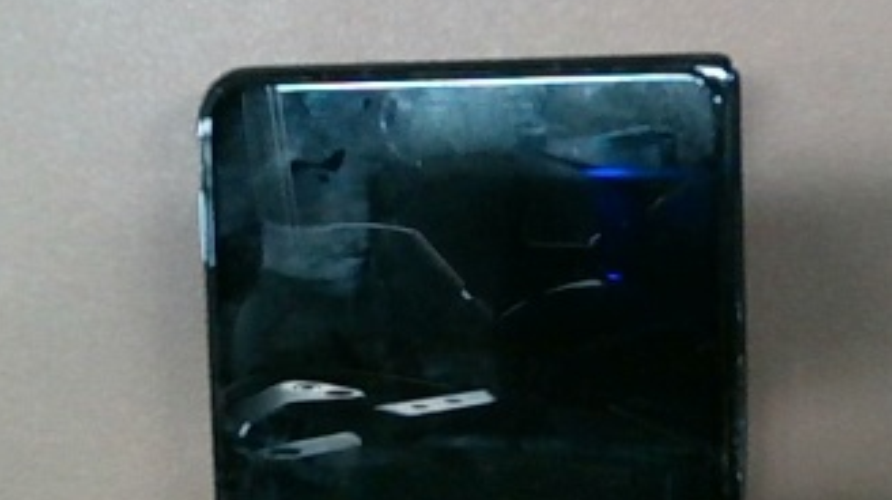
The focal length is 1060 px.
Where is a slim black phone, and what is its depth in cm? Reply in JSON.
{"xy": [471, 264], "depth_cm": 13.0}
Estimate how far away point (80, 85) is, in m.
0.150
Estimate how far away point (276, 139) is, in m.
0.131
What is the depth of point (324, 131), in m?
0.130
